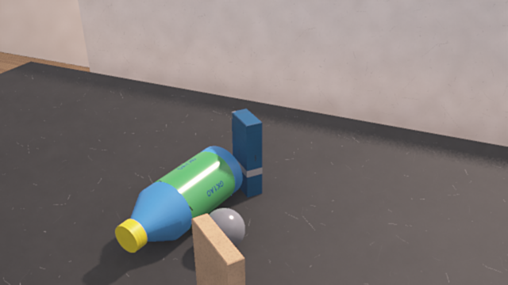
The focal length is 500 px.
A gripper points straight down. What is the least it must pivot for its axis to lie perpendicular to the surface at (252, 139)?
90°.
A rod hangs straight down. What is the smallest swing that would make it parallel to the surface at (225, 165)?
48°.
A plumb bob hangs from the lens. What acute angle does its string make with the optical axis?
62°.
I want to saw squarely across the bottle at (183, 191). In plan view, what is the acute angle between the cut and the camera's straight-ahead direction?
56°.
